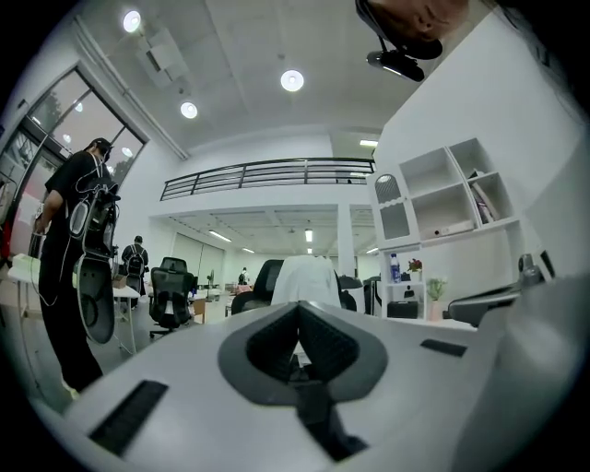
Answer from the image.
Question: the spot at (x=323, y=296) further than 2 ft from cam
Yes or no?
Answer: no

Question: how far between the spot at (x=272, y=147) and the spot at (x=305, y=126)
I need it in feet.
Answer: 4 ft

Question: What is the depth value of the spot at (x=305, y=126), in feet?
Answer: 11 ft

